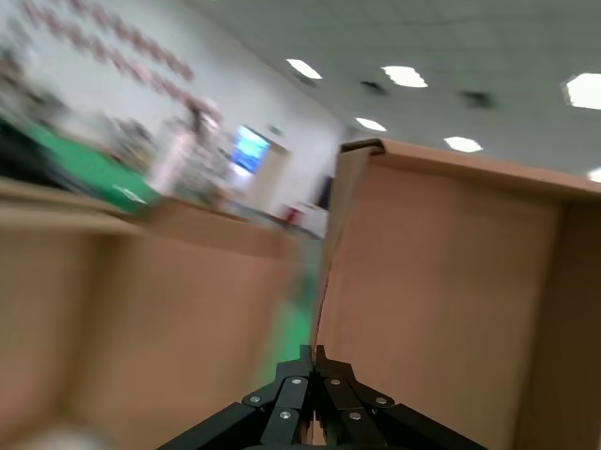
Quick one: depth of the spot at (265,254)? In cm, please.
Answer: ~49.7 cm
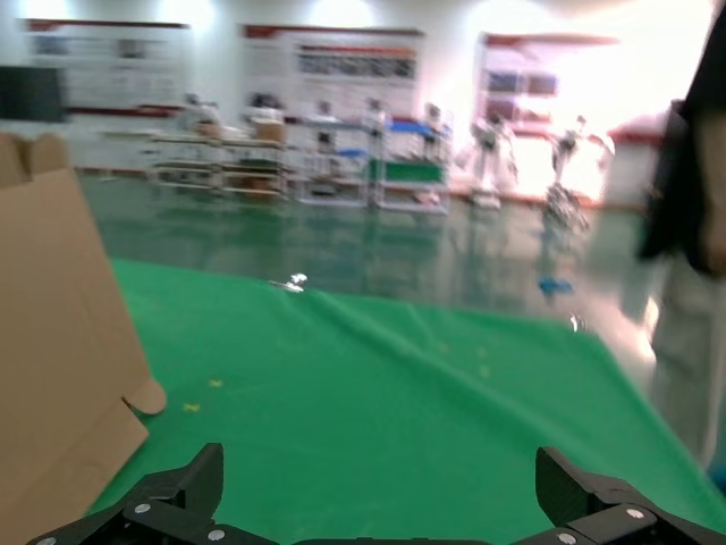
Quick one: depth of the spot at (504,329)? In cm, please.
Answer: ~75.8 cm
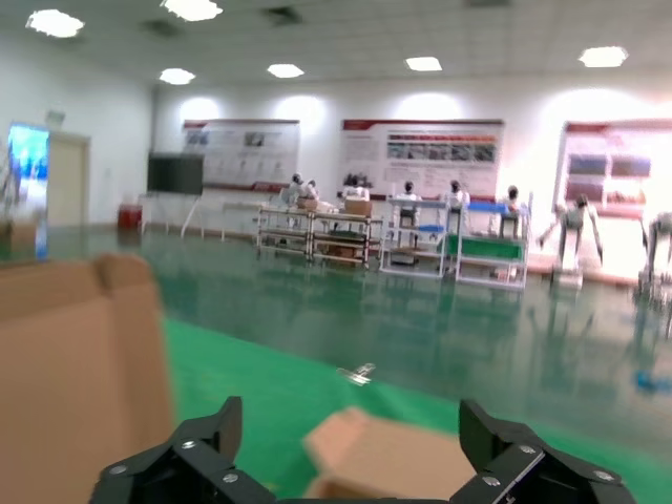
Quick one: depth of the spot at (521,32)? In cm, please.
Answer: ~444.7 cm
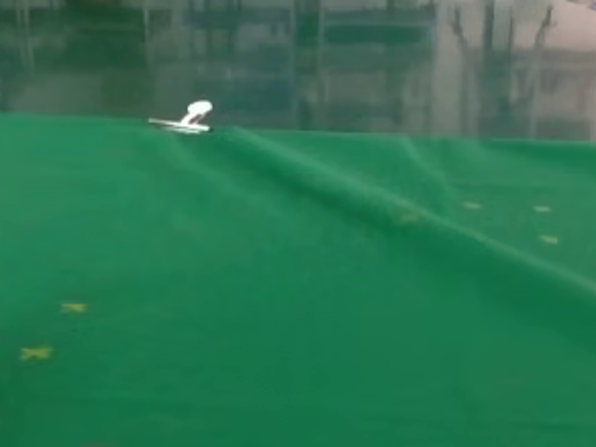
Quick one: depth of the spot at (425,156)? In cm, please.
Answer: ~78.6 cm
